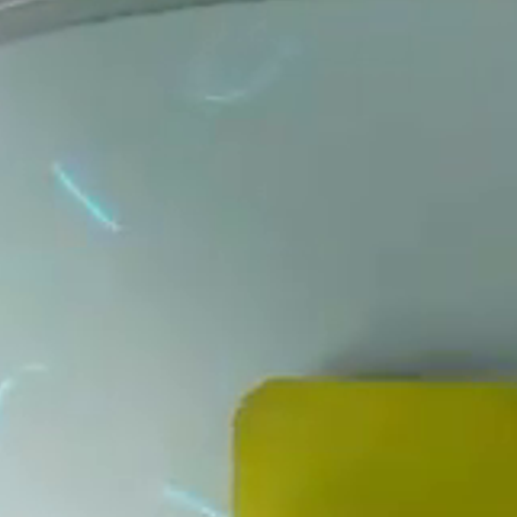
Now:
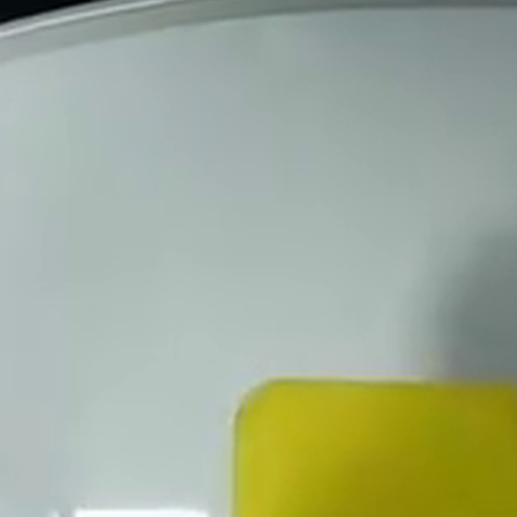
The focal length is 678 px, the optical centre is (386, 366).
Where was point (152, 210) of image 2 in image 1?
out of view
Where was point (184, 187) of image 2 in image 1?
out of view
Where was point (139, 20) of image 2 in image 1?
out of view
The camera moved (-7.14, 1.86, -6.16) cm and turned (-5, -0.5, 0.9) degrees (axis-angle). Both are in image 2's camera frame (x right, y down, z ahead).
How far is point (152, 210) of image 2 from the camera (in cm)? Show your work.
Same point in image 1: out of view, so can't triangulate
Estimated depth ≈ 19.4 cm
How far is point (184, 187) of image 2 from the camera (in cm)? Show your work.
Same point in image 1: out of view, so can't triangulate
Estimated depth ≈ 19.4 cm
